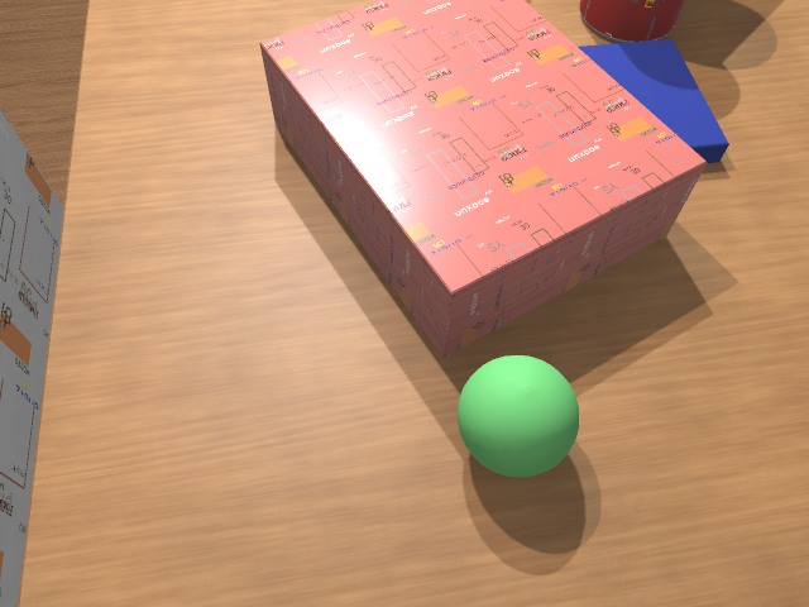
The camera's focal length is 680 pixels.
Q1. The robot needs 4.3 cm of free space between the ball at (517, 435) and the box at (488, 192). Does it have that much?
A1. no

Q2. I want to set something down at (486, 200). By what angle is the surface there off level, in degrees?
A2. 0 deg

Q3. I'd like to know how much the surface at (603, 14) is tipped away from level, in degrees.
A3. 90 deg

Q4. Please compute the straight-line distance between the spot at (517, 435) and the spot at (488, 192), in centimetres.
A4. 12.5 cm

